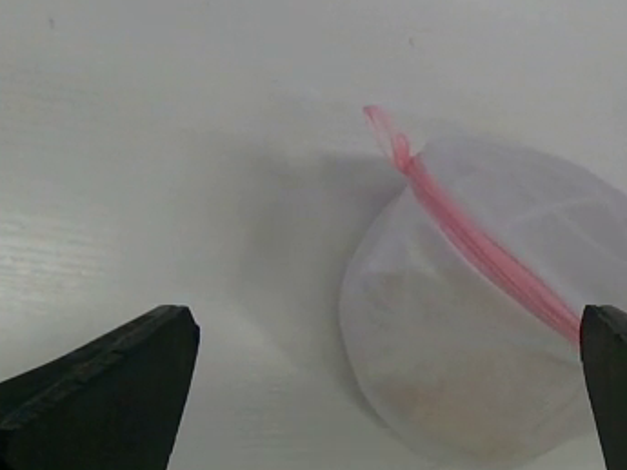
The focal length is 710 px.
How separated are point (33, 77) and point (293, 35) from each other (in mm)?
125

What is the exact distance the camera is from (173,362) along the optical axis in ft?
0.475

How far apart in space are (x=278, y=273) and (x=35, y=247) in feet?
0.357

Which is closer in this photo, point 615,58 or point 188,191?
point 188,191

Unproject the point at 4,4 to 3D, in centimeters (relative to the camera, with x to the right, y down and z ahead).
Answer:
(-13.5, -10.2, 33.4)

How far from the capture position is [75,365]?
11.3cm

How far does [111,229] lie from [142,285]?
29 millimetres

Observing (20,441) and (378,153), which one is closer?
(20,441)

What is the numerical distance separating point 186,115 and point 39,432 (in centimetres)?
27.3

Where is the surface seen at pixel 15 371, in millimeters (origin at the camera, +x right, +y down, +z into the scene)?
(-125, 58, 319)

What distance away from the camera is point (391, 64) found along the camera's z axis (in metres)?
0.393

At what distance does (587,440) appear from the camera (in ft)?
1.338

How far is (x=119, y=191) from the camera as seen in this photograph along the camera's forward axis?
0.340 meters

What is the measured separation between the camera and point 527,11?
42.8 centimetres

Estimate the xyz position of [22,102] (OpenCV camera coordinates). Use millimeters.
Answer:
(-126, -58, 332)

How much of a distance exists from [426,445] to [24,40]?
0.905 feet

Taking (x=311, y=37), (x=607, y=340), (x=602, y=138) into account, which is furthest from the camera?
(x=602, y=138)

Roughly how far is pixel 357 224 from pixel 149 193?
0.104 meters

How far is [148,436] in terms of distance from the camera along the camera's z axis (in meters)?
0.130

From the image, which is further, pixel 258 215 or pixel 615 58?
pixel 615 58

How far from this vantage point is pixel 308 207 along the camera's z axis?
1.210 ft

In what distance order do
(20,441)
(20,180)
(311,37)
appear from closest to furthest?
(20,441), (20,180), (311,37)

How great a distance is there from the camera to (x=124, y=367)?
121 mm
